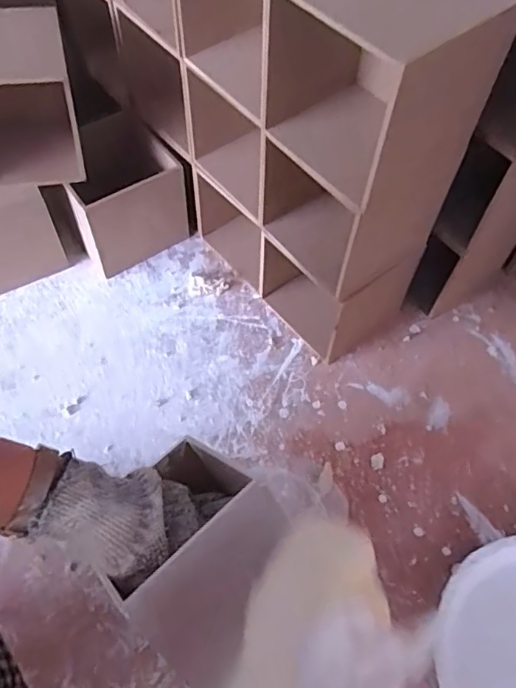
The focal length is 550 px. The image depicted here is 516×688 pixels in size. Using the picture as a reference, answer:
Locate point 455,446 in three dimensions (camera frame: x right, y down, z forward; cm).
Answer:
(18.9, 9.8, 52.4)

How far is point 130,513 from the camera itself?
0.35m

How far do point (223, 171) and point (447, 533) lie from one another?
416mm

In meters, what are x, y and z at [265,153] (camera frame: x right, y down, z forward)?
(0.006, -0.155, 0.444)

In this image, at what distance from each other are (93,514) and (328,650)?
16.3 cm

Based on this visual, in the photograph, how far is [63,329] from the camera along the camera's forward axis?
581 mm

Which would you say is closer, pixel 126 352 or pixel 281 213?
pixel 281 213

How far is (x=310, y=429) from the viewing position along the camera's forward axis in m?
0.53

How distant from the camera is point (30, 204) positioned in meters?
0.53

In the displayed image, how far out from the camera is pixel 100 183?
0.54 m

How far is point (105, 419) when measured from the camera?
0.53m

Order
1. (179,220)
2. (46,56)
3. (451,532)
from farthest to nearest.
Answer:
(179,220) > (46,56) > (451,532)

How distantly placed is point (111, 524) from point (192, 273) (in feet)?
1.12

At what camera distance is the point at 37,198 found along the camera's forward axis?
0.53m

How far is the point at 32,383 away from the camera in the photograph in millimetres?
545

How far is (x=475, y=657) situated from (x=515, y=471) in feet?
0.58

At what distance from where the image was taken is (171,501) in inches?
14.69

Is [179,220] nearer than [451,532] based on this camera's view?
No

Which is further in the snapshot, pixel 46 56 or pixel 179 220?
pixel 179 220

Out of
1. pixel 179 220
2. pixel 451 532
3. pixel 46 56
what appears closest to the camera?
pixel 451 532

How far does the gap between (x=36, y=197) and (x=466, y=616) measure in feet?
1.71

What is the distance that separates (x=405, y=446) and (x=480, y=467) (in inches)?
2.83

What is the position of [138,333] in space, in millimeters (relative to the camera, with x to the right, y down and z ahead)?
(-126, -11, 577)
